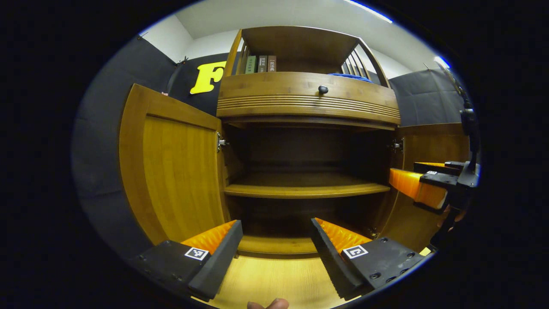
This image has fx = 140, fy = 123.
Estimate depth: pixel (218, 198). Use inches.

13.1 inches

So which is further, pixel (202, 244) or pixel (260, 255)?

pixel (260, 255)

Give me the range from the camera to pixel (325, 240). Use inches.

3.6 inches

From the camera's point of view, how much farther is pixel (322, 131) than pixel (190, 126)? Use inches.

18.4 inches

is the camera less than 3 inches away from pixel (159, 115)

no

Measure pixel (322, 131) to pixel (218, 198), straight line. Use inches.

23.4 inches

